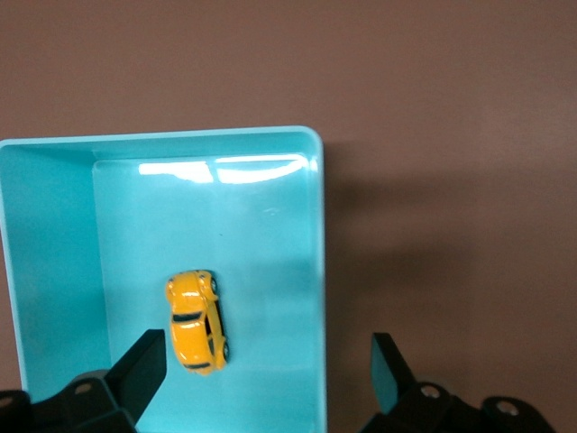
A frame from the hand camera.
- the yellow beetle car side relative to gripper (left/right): Left
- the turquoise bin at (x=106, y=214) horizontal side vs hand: Left
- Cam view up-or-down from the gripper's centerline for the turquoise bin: Up
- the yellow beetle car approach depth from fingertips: 15.7 centimeters
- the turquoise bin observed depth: 35.9 centimeters
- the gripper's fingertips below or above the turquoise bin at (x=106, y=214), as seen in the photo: Below
